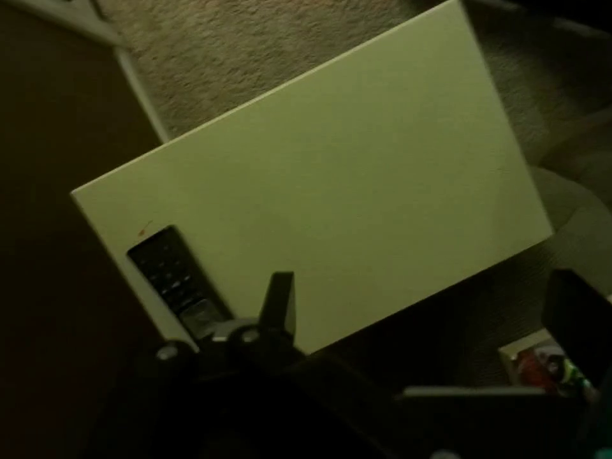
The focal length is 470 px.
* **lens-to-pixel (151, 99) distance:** 117.8 centimetres.
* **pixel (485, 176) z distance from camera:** 46.1 centimetres.
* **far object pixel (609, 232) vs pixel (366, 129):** Pixel (609, 232).
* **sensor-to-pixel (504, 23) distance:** 113.4 centimetres.
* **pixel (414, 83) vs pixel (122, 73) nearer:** Pixel (414, 83).
